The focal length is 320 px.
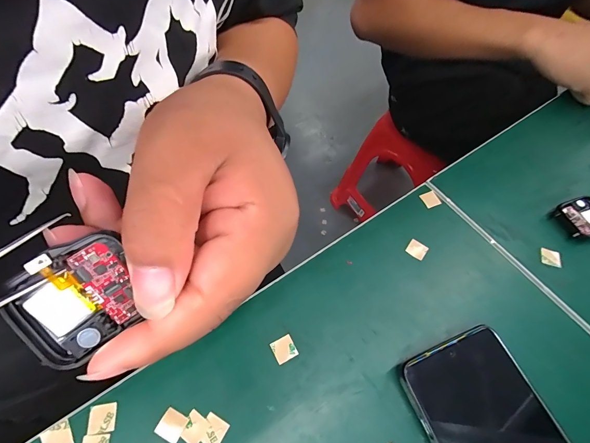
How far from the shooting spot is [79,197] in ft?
0.433

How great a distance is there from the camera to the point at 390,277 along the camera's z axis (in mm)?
260

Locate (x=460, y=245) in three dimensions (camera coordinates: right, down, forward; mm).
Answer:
(143, 20, 279)

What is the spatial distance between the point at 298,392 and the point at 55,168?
0.194 m

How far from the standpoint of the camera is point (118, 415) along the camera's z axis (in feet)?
0.649

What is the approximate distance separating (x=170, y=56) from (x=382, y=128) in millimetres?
749

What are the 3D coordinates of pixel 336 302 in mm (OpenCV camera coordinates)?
(32, 62, 246)

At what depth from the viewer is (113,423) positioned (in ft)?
0.644

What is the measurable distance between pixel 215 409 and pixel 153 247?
0.149 metres

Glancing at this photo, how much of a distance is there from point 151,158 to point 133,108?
3.14 inches

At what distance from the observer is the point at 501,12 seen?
1.288 feet

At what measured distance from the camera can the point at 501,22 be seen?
398 millimetres

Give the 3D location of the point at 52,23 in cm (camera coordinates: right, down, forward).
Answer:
(-9.8, -8.0, 12.8)

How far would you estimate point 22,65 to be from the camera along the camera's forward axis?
0.426ft

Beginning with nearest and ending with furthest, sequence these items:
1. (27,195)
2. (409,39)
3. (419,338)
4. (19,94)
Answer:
1. (19,94)
2. (27,195)
3. (419,338)
4. (409,39)

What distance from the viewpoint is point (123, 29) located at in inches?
5.73

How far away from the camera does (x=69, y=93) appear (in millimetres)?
145

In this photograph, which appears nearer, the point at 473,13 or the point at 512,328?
the point at 512,328

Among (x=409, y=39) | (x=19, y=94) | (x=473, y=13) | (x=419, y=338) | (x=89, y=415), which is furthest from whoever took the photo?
(x=409, y=39)

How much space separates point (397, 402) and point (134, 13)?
268 millimetres

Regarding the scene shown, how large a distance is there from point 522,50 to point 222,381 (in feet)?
1.592

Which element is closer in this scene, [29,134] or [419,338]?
[29,134]

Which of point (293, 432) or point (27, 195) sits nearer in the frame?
point (27, 195)
